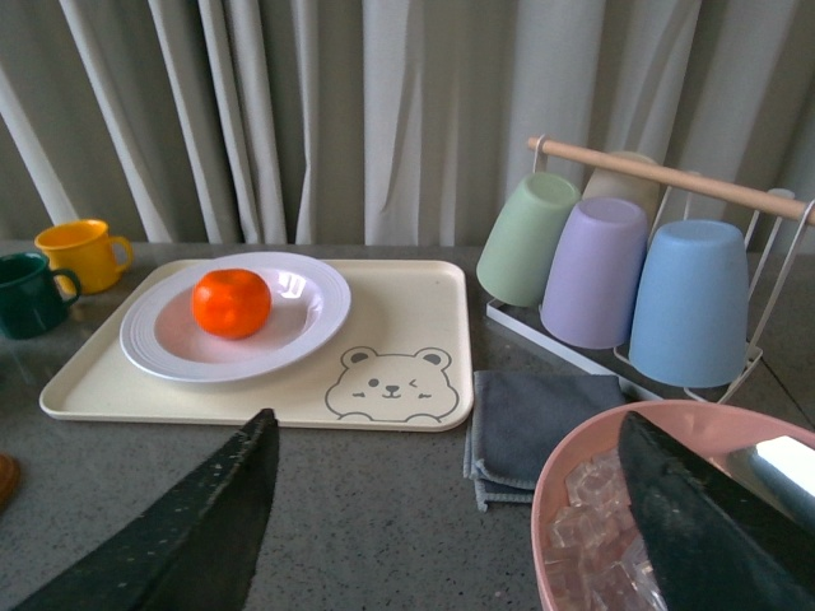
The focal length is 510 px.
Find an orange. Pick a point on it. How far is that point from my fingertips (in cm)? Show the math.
Where the fingertips would meet: pixel (447, 425), depth ≈ 10.0 cm
Orange: pixel (231, 298), depth ≈ 47.5 cm
Ahead = object depth − fingertip depth = 47.5 − 10.0 = 37.5 cm
Right of the fingertips ≈ -17.4 cm
Down from the fingertips ≈ -3.5 cm
Straight-line distance = √(ahead² + right² + down²) = √(37.5² + (-17.4)² + (-3.5)²) = 41.5 cm
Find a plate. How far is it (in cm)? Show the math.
Pixel: (162, 340)
Opposite edges: (119, 340), (349, 294)
Span in pixels = √((349 − 119)² + (340 − 294)²) = 235 px
Physical span ≈ 21.7 cm
Depth = focal length × physical span / span in pixels = 510 × 21.7 / 235 = 47.1 cm
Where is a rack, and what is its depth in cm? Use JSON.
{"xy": [777, 203], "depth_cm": 35.5}
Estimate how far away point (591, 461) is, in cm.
29.3
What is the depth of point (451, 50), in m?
0.54
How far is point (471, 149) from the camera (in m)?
0.62
